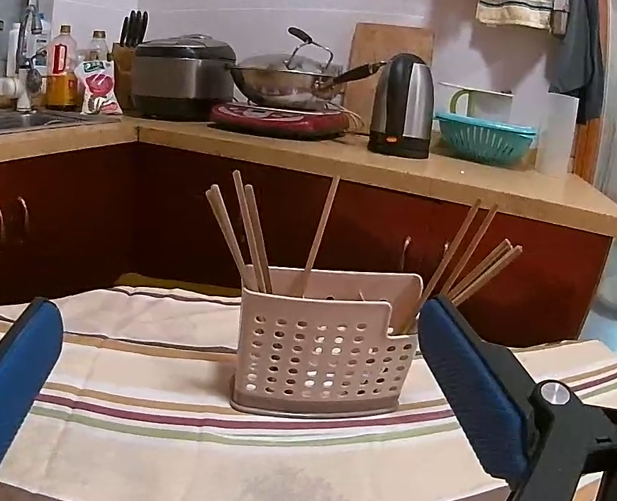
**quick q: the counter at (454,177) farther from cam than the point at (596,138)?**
no

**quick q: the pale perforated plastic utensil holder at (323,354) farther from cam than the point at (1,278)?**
no

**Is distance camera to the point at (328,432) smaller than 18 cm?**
no

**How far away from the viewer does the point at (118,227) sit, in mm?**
~1023 mm

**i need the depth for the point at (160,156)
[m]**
~0.989 m

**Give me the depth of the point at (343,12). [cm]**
~125.9 cm

